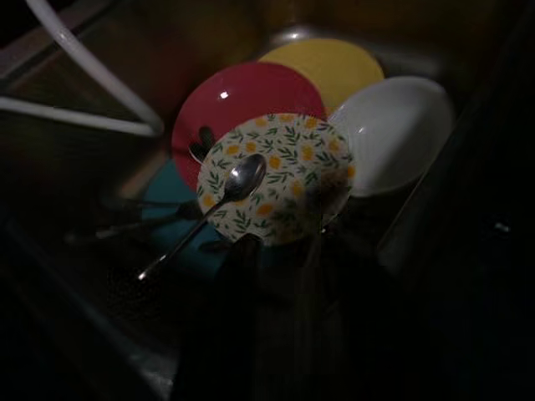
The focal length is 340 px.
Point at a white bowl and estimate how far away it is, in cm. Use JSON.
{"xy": [396, 121], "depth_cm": 41.6}
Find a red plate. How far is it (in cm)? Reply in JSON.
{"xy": [247, 91], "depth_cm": 48.8}
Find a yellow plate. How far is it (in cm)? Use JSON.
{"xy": [340, 68], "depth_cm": 51.9}
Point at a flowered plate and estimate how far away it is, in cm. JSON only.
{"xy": [303, 191], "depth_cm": 39.2}
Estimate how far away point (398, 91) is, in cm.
40.5
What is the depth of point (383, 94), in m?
0.416
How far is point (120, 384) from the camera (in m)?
0.140
